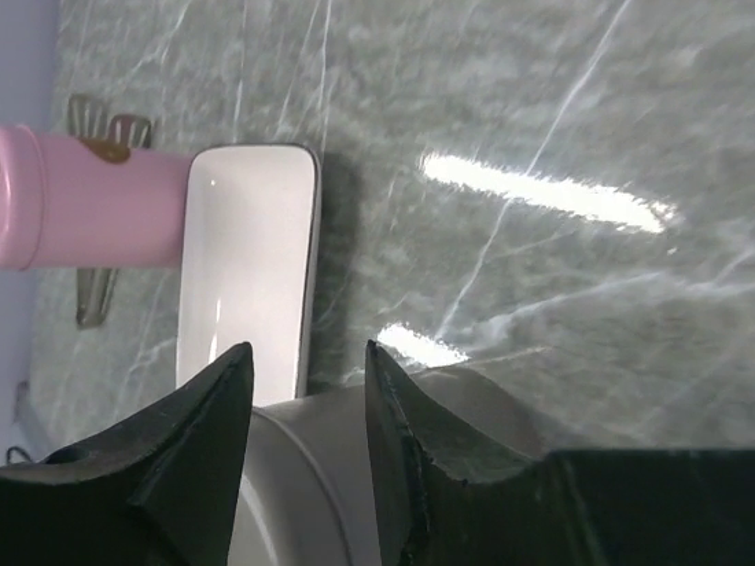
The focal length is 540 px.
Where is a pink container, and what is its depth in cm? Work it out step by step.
Pixel: (76, 205)
Opposite edges: (80, 140), (80, 267)
Size in the image = 267 − 140 = 127 px
Actual size ≈ 9.7 cm
Depth = focal length × actual size / size in the image = 540 × 9.7 / 127 = 41.2 cm
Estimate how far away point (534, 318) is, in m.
0.269
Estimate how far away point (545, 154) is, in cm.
26.3
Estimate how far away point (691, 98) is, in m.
0.219
